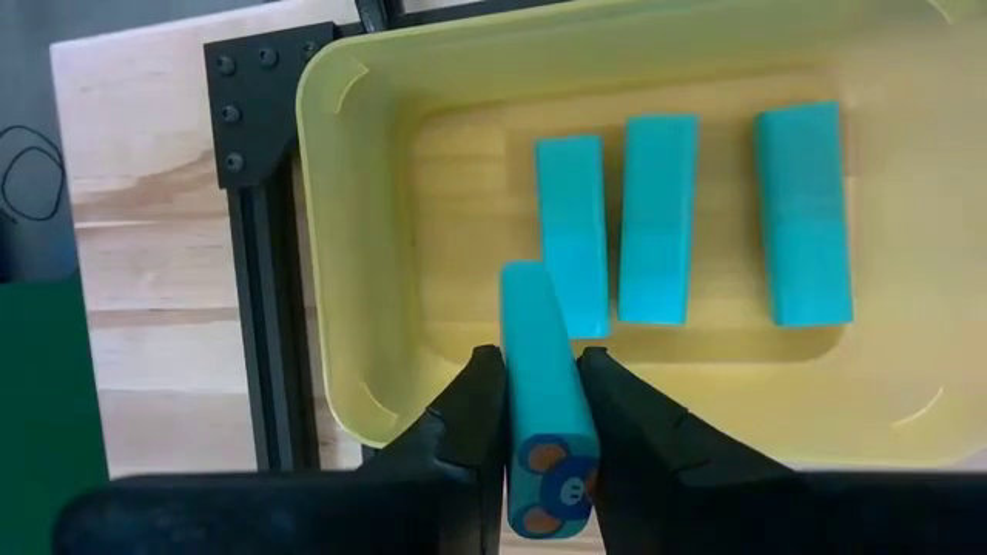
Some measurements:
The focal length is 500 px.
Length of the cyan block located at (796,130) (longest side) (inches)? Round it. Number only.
3
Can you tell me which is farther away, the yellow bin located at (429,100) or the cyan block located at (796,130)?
yellow bin
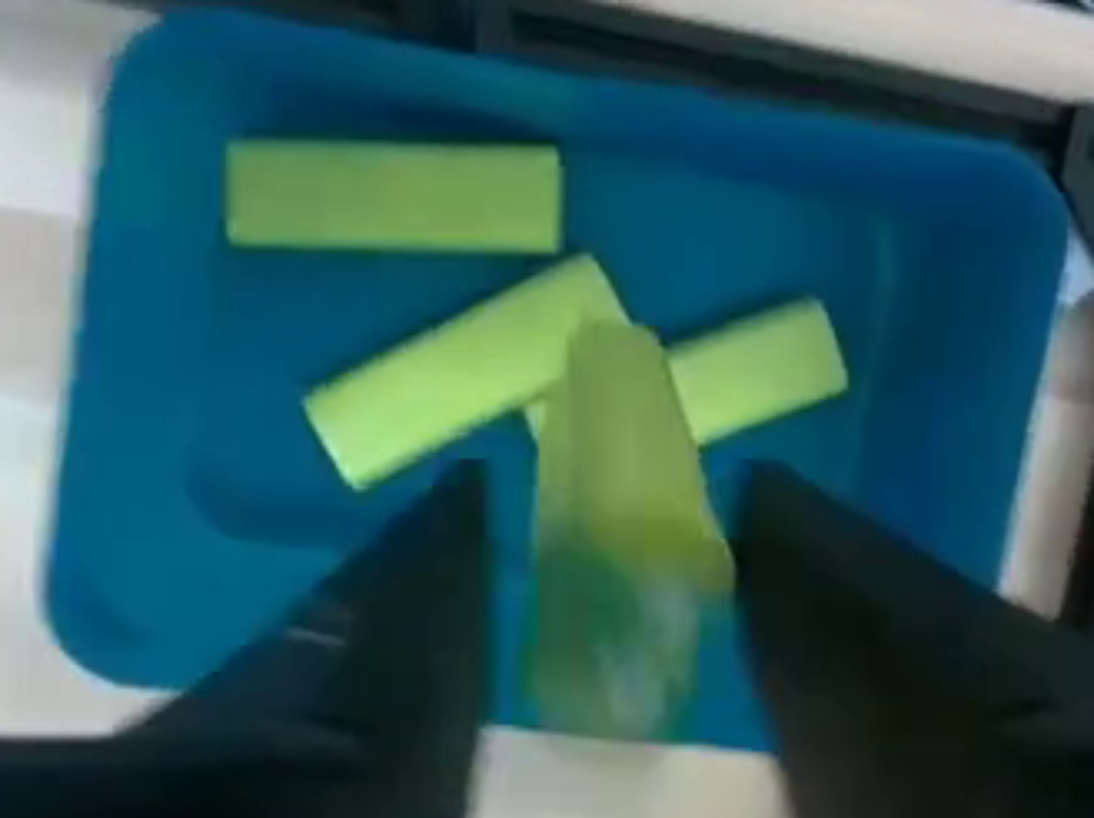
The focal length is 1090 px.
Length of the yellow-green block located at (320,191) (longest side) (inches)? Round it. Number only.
3
